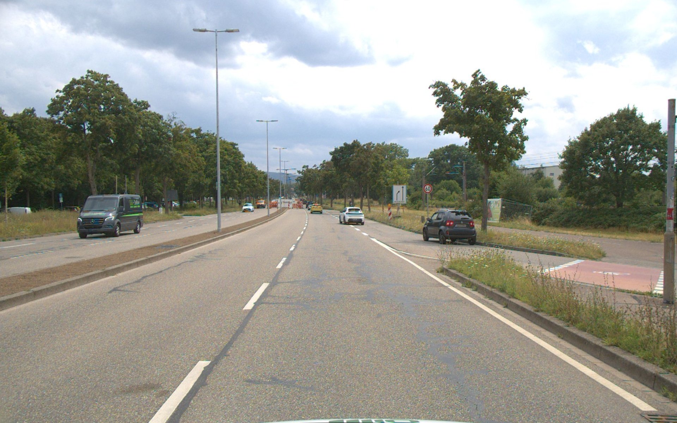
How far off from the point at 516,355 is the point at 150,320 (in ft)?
15.3

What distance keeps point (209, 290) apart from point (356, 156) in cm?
6703

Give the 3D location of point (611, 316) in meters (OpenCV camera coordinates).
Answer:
(3.23, 1.25, 6.87)

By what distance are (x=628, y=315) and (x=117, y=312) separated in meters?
6.70

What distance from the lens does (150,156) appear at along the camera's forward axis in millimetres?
57898

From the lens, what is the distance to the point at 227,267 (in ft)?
47.4

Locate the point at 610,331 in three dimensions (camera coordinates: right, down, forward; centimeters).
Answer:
(297, 132, 634)

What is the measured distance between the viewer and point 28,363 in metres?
5.50

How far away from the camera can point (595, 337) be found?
634 centimetres

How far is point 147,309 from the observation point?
28.0 feet

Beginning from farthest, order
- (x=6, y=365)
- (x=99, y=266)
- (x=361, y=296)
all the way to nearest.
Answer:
(x=99, y=266) > (x=361, y=296) > (x=6, y=365)

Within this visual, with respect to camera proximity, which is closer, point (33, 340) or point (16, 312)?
point (33, 340)

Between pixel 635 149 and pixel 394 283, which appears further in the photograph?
pixel 635 149

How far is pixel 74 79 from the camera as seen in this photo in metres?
46.4

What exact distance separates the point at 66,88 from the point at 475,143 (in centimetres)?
3411

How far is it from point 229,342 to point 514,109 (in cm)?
2526

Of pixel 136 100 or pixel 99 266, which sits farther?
pixel 136 100

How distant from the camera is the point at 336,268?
14362mm

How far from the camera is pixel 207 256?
17.4m

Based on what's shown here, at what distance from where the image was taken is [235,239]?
1014 inches

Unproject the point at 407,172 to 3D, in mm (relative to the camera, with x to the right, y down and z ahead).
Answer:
(6003, -3234, 54283)

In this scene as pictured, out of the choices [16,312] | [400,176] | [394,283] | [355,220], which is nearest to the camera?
[16,312]

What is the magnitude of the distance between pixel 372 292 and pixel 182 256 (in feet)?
28.5
